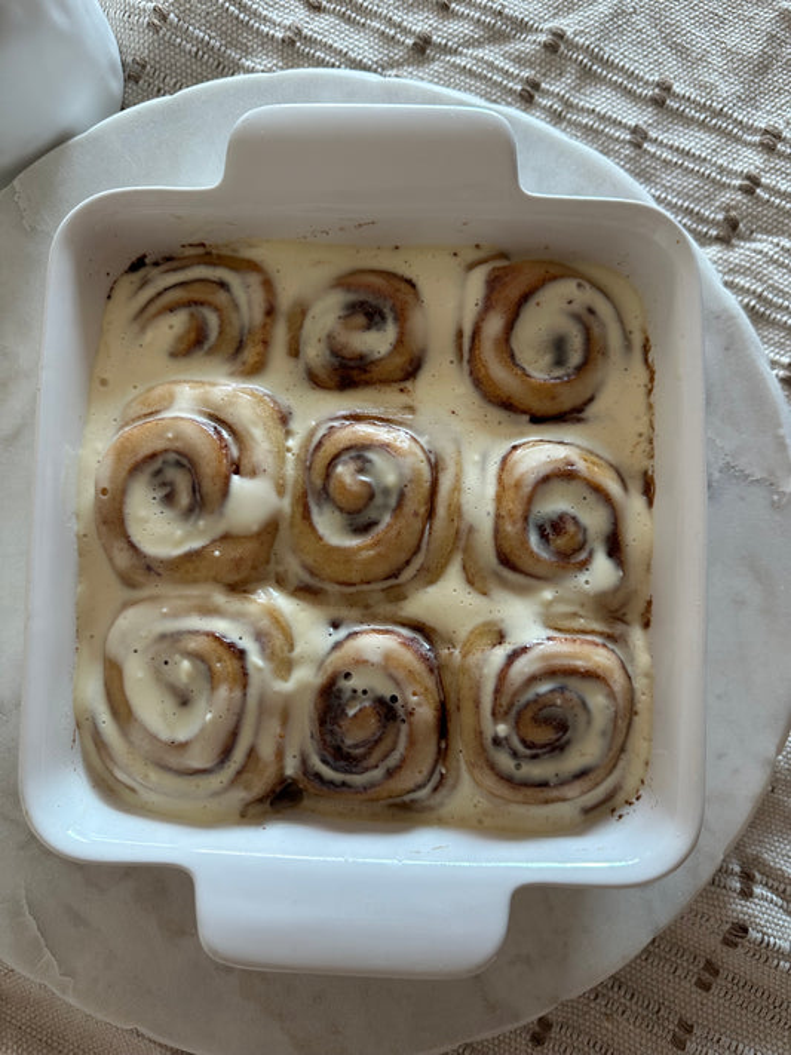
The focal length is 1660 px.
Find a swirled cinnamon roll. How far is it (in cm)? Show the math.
Location: (192, 704)
Edge pixels: (168, 813), (215, 594)
Apparent span = √((215 − 168)² + (813 − 594)²) = 224 px
Actual span ≈ 8.2 cm
Distance = focal length × actual span ÷ apparent span = 1660 × 8.2 ÷ 224 = 60.8 cm
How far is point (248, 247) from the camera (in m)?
0.63
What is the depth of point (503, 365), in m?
0.62
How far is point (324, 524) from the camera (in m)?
0.61
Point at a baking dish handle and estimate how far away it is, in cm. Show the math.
Location: (348, 916)
Edge pixels: (196, 907), (505, 925)
Apparent span = √((505 − 196)² + (925 − 907)²) = 310 px
Actual span ≈ 10.6 cm
Distance = focal length × actual span ÷ apparent span = 1660 × 10.6 ÷ 310 = 56.8 cm
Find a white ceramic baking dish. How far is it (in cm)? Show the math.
Location: (324, 859)
Edge pixels: (365, 972), (377, 106)
Apparent span = √((377 − 365)² + (972 − 106)²) = 866 px
Actual span ≈ 31.1 cm
Distance = focal length × actual span ÷ apparent span = 1660 × 31.1 ÷ 866 = 59.6 cm
